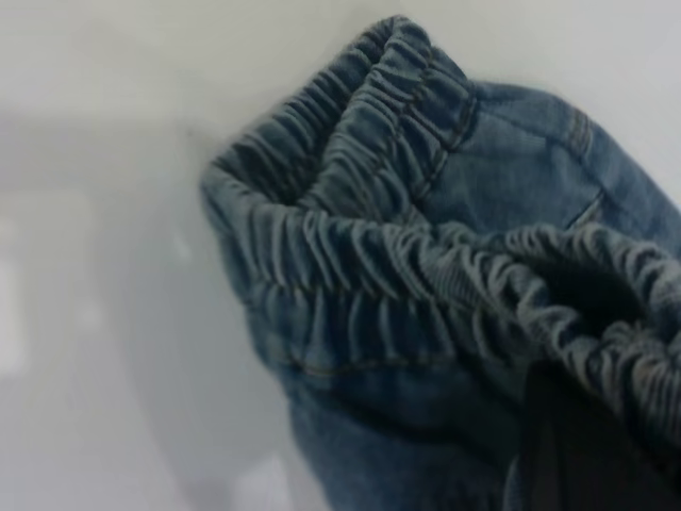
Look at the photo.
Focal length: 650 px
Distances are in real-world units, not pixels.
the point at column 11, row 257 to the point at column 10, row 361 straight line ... 1.1 in
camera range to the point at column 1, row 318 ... 6.9 in
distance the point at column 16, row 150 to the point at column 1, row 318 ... 1.8 in
